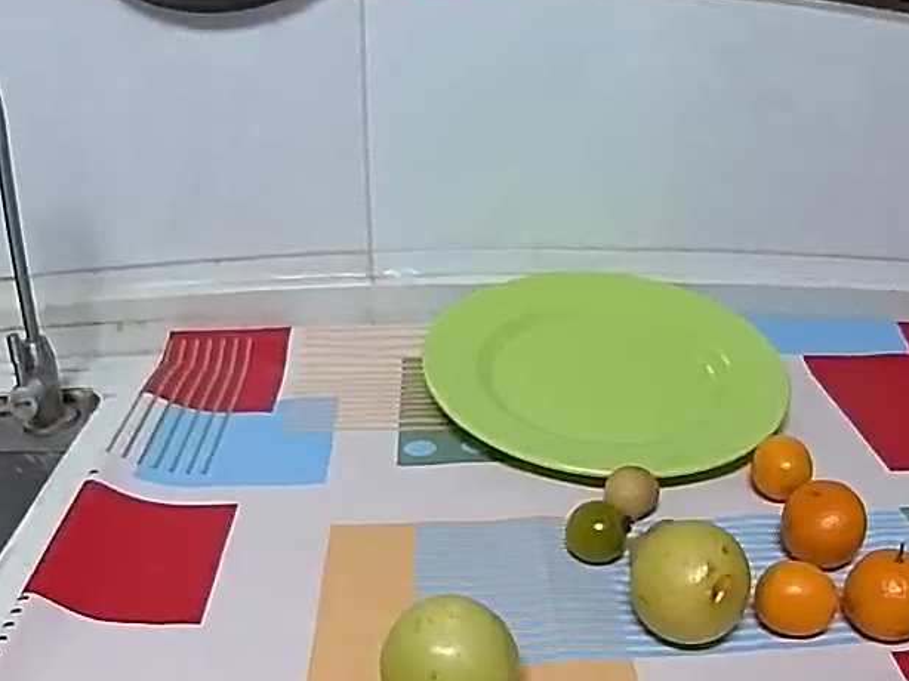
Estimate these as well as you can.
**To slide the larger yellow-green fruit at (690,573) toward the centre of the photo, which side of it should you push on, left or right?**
Right

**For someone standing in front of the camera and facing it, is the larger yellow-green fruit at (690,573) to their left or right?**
Left

